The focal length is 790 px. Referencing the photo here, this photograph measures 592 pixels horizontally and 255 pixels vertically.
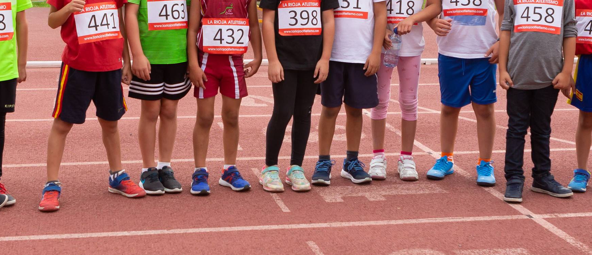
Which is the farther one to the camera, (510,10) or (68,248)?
(510,10)

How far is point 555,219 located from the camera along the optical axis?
4.62 meters

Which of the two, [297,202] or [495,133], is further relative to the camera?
[495,133]

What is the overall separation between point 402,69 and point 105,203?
208 centimetres

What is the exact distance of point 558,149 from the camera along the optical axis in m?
6.29

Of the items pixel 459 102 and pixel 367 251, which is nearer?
pixel 367 251

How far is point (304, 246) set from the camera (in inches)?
158

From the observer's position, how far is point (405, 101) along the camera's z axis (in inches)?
208

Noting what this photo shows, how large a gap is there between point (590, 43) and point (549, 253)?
1.53 metres

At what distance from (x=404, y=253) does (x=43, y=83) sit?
18.7 feet

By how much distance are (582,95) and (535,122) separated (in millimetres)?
323

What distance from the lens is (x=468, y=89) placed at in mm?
5187

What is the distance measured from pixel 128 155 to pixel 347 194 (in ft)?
5.84

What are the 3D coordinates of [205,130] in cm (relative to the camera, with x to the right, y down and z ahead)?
(-56, 2, 487)

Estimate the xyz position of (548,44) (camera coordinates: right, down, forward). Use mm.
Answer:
(1504, -497, 4879)

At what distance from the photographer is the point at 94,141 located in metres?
6.14

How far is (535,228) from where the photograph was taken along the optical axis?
4.45m

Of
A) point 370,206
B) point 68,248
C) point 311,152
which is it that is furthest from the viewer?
point 311,152

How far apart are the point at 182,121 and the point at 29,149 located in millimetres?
1525

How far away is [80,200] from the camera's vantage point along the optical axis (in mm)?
4672

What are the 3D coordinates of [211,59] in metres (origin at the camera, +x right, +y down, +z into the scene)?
(-0.51, -0.41, 4.76)

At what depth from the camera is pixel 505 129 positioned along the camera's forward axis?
7047 millimetres

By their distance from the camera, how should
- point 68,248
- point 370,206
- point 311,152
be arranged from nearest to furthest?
point 68,248, point 370,206, point 311,152
